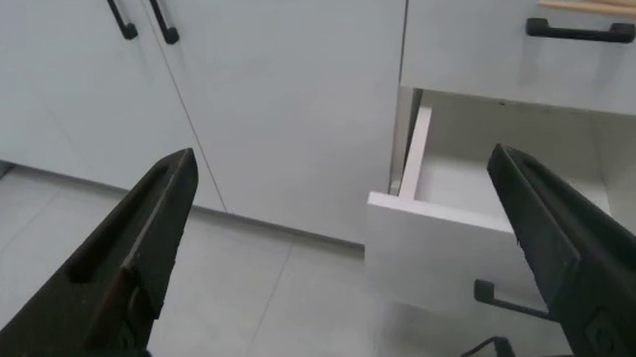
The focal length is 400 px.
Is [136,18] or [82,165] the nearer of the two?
[136,18]

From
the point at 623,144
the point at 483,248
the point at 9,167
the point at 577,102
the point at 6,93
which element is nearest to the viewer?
the point at 483,248

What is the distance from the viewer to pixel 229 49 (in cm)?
59.0

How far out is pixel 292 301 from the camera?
0.90 meters

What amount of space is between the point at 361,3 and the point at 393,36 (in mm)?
58

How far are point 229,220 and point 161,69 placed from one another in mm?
488

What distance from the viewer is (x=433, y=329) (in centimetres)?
83.9

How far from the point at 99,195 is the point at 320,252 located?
2.174ft

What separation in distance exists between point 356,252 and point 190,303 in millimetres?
405

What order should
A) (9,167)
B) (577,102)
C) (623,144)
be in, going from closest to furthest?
(577,102) < (623,144) < (9,167)

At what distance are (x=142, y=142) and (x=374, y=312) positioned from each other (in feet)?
2.03

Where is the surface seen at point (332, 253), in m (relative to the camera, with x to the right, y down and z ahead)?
(0.032, 0.181, 0.969)

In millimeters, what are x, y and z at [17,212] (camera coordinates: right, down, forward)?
(-856, 96, 1113)

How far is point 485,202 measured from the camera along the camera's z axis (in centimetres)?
62.1

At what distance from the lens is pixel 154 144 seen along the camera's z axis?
2.700 feet

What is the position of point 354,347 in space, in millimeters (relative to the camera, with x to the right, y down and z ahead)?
(73, 353, 829)

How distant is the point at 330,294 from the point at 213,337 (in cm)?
27.0

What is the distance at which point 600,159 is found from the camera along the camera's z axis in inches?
25.62

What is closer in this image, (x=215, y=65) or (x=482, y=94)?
(x=482, y=94)

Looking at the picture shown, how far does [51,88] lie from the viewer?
79.0 cm

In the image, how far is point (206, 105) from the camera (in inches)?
27.38

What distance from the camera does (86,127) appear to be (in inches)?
33.49

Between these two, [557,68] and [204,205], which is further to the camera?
[204,205]
